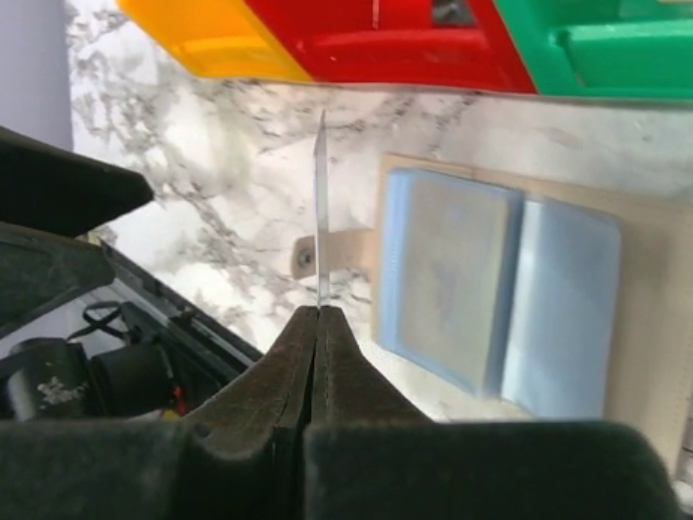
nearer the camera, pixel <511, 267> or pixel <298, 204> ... pixel <511, 267>
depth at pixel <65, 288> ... 19.2 cm
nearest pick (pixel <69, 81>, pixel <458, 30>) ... pixel <458, 30>
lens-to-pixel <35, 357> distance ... 44.9 cm
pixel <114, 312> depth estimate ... 59.5 cm
